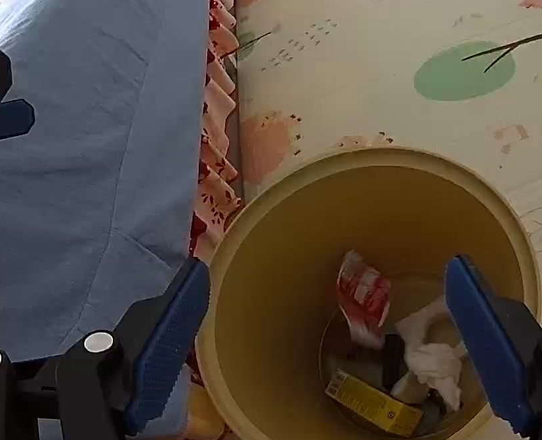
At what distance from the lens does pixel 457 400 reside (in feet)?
1.32

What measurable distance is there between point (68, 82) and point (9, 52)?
72mm

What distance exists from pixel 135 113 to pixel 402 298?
409 millimetres

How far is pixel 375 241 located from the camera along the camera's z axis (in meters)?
0.48

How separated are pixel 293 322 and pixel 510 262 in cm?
27.3

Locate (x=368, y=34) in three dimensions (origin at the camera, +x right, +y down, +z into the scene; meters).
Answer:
(0.221, -0.429, 0.857)

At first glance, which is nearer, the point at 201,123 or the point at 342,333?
the point at 342,333

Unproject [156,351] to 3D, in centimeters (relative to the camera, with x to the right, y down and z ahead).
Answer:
(-2.6, 3.0, 8.6)

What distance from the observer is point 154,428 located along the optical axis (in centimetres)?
25.8

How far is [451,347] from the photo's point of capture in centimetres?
44.5

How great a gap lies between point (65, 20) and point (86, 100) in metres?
0.11

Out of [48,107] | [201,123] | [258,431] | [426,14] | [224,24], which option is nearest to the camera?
[258,431]

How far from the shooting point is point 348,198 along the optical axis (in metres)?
0.41

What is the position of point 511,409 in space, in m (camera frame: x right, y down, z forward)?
(0.047, 0.042, 0.068)

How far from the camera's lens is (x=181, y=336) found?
101 millimetres

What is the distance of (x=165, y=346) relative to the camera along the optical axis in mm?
91

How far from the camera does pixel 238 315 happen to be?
0.39 m

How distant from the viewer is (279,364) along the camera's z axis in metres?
0.44

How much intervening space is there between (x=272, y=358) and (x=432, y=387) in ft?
0.62

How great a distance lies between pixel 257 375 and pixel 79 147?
27.4cm

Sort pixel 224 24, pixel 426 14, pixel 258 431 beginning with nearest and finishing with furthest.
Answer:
1. pixel 258 431
2. pixel 426 14
3. pixel 224 24

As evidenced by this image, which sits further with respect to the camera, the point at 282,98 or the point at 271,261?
the point at 282,98

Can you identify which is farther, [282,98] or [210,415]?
[282,98]
